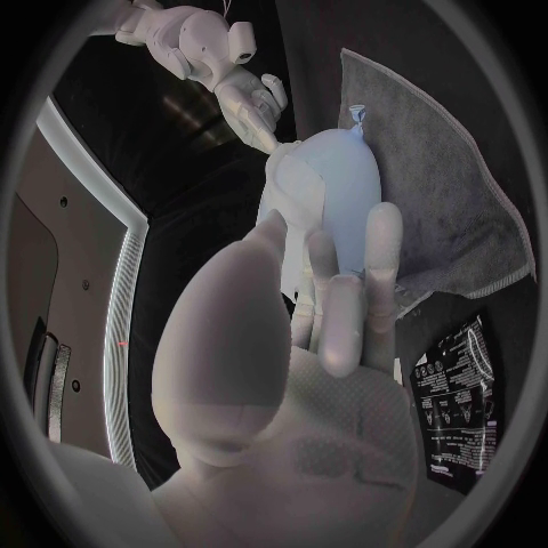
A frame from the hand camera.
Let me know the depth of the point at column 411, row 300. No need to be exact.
0.15 metres.
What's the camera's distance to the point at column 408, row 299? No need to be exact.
0.16 metres.
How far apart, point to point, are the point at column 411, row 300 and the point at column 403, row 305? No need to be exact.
0.02 metres.
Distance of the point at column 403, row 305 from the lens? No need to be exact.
0.17 metres.
